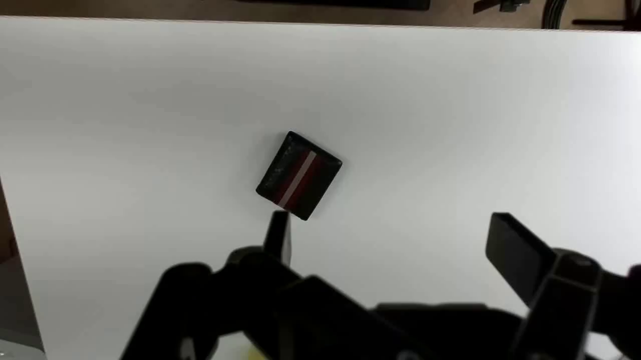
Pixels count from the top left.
Camera distance of the point at (164, 180)? Reply in plain English.
=> 55cm from the camera.
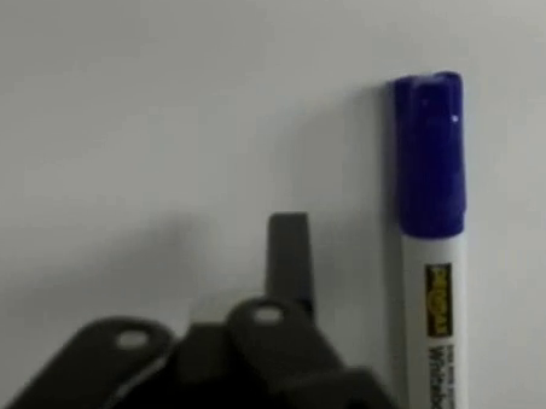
Camera distance of the point at (477, 291)? Reply in plain English.
=> 23cm from the camera.
